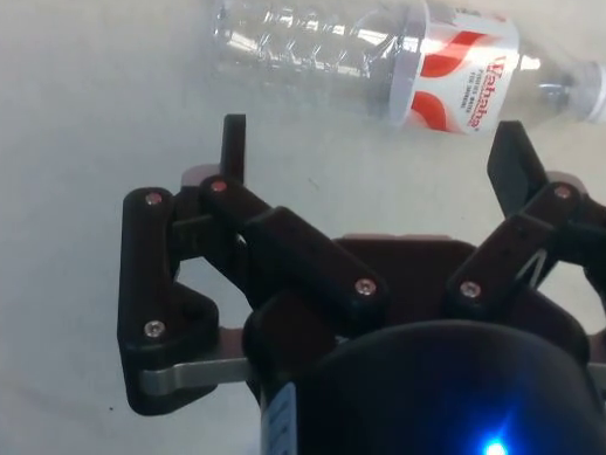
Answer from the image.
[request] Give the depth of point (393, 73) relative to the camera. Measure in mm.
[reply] 389mm
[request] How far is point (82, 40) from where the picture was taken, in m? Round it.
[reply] 0.42m
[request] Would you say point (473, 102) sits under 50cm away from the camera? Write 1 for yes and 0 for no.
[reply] 1
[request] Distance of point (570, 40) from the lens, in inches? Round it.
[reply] 16in
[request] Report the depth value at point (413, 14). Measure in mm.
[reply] 378mm
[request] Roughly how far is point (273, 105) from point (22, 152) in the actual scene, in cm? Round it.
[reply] 17cm
